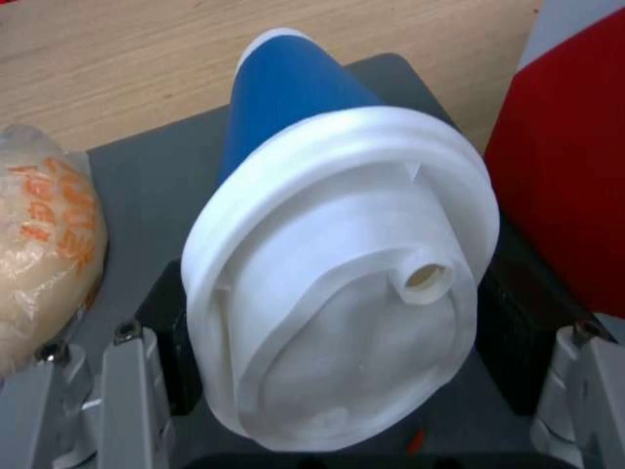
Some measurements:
<question>I'd like to know how much farther point (45, 113) is than point (597, 23) from where the camera is.</question>
<answer>Around 5.6 inches deeper.</answer>
<question>Camera distance of point (127, 18)?</question>
<answer>I'd estimate 12.1 inches.</answer>
<question>Checking: how far is point (494, 105) from my camera right now?</question>
<answer>Approximately 8.0 inches.</answer>
<question>For this image, determine the depth of point (66, 286).</question>
<answer>That's 5.3 inches.</answer>
<question>How far away does point (616, 167) sit from the point where this was shot?</question>
<answer>Close to 3.9 inches.</answer>
<question>Tell me how far it is between point (127, 18) and point (616, 167).</question>
<answer>14.9 inches</answer>
